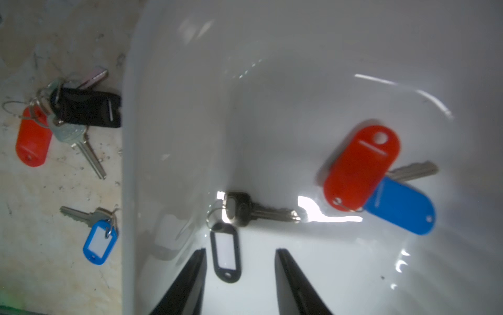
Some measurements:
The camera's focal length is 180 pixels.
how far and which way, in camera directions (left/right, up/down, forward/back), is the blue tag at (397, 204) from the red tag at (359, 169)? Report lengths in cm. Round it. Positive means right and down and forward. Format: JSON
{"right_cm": 2, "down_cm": 2, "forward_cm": 0}

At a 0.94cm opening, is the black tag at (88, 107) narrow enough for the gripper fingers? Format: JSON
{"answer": false}

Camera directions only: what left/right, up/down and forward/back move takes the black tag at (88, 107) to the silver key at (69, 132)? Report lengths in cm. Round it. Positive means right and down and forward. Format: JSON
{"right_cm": -2, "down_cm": 1, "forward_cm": 1}

